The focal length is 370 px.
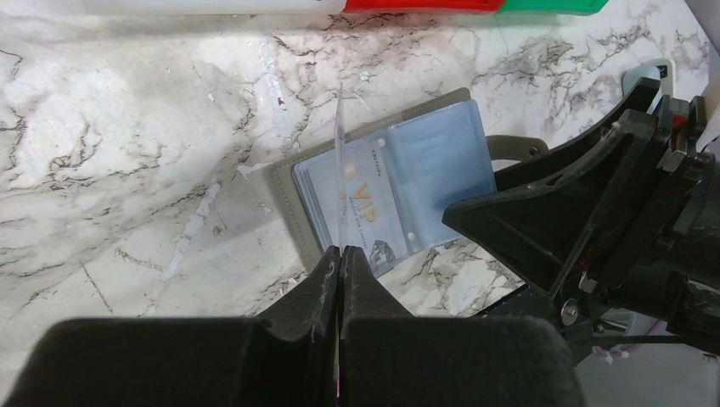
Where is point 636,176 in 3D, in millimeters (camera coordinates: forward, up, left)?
(154, 13, -116)

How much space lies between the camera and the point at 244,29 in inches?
8.09

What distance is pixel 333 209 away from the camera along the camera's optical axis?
0.238 metres

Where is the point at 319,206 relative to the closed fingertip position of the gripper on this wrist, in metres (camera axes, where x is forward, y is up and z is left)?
(0.089, 0.020, 0.021)

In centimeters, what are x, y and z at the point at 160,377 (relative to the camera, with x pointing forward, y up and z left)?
(3.0, -1.4, 1.7)

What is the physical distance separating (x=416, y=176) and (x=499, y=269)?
0.461 ft

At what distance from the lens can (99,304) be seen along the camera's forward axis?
0.188 metres

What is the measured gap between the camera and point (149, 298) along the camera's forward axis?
7.85 inches

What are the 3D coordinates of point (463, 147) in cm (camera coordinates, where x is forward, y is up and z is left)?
(24.8, 4.1, -6.7)

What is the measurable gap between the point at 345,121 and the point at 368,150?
0.080 feet

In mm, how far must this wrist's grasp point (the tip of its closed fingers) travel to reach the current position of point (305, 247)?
96

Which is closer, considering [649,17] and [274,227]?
[274,227]

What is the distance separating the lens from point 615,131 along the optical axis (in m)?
0.151

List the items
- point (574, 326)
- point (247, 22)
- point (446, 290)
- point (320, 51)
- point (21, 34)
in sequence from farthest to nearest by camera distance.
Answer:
point (574, 326) → point (446, 290) → point (320, 51) → point (247, 22) → point (21, 34)

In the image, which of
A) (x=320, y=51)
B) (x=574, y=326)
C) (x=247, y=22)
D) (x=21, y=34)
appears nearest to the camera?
(x=21, y=34)

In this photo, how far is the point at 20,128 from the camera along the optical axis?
0.165 meters

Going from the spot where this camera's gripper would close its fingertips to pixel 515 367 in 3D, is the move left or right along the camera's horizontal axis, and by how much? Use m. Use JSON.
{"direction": "right", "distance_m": 0.020}

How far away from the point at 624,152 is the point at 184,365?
0.582 feet

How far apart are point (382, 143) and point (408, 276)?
0.106 meters

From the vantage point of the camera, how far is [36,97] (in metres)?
0.167

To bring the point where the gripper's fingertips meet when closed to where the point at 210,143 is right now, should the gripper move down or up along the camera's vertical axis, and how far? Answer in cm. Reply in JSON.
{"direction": "up", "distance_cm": 5.5}

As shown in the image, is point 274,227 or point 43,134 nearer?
point 43,134

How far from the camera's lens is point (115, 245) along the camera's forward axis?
18.9cm

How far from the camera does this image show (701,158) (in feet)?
0.482

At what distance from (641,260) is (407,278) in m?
0.150

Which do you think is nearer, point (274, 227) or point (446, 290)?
point (274, 227)

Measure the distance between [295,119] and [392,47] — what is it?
0.088 metres
